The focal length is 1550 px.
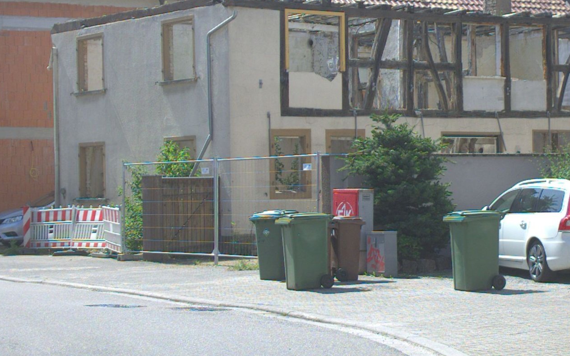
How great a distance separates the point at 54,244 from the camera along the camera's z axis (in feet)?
122

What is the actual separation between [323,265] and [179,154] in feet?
37.8

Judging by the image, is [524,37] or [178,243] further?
[524,37]

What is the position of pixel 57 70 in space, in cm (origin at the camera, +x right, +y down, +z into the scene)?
(-624, -292, 4275)

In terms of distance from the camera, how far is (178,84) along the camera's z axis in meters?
34.1

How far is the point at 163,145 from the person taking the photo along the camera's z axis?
1363 inches

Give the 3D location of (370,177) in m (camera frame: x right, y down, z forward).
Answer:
(1.44, -0.01, 26.05)

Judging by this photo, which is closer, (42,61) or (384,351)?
(384,351)

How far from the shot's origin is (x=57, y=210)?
37.3 m

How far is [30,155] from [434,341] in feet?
94.3

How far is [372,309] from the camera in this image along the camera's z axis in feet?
62.4

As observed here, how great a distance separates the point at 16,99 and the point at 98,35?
233 inches

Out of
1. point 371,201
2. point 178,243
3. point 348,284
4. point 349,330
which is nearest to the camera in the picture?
point 349,330

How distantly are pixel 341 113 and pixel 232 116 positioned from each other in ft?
8.36

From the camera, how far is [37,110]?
140 feet

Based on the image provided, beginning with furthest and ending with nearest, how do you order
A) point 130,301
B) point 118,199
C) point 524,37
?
1. point 524,37
2. point 118,199
3. point 130,301

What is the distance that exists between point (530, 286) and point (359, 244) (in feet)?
9.83

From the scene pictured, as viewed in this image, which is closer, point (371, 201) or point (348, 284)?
point (348, 284)

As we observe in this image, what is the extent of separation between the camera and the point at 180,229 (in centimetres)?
3153

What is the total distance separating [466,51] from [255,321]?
18677 mm

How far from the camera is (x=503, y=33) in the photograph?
131 feet

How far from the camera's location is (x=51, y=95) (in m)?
42.7

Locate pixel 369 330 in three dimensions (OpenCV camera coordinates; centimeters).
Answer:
(91, 162, 1644)
